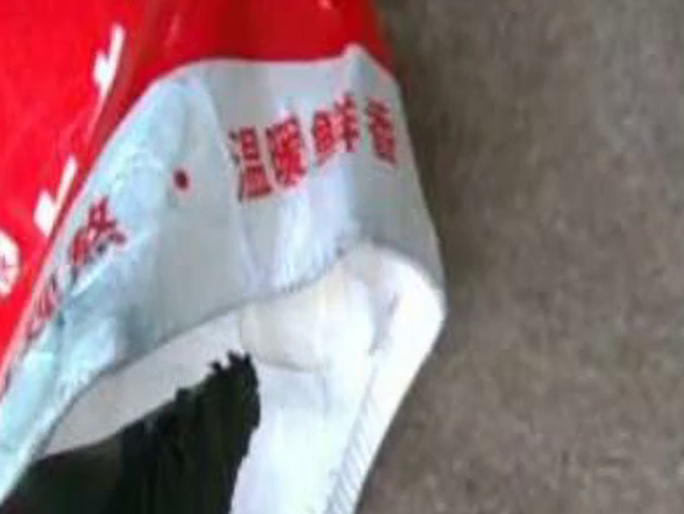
What's the camera depth reading for the point at (642, 265)? Round it. Tell me briefly.
Its depth is about 6in.
What's the camera depth reading for the point at (523, 228)? Round it. Tell me briefly.
Its depth is about 6in.
What's the camera depth reading for the point at (495, 393)? Round it. Tell me briefly.
Its depth is about 6in.
What's the camera depth reading for the point at (90, 69)? Round it. Tell me briefly.
Its depth is about 7in.
What's the camera depth reading for the point at (614, 362)? Round it. Tell me briefly.
Its depth is about 6in.
What's the camera depth reading for the point at (679, 506)? Round it. Tell me briefly.
Its depth is about 6in.
